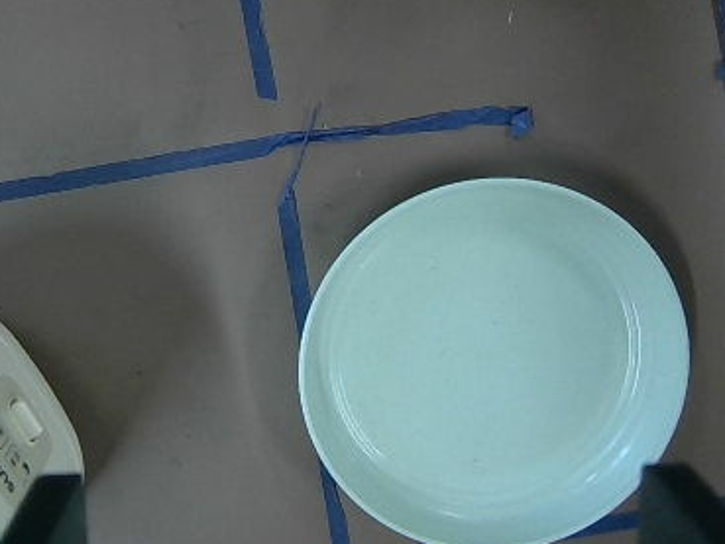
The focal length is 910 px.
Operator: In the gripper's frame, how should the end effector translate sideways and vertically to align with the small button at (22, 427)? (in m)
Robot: Left by 0.132 m, down by 0.084 m.
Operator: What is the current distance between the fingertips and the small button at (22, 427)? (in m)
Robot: 0.288 m.
